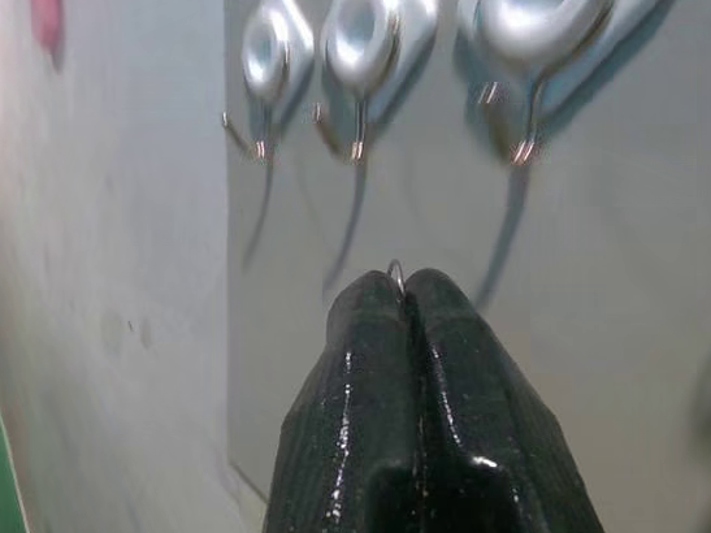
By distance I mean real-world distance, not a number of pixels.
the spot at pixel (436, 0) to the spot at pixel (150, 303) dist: 30.2 cm
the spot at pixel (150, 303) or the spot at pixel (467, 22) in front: The spot at pixel (467, 22)
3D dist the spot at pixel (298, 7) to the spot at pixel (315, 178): 6.0 cm
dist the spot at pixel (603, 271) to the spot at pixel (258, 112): 16.2 cm
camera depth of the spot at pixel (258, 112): 22.3 cm
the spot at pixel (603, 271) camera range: 10.9 cm
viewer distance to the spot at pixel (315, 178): 19.1 cm
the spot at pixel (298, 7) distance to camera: 18.4 cm
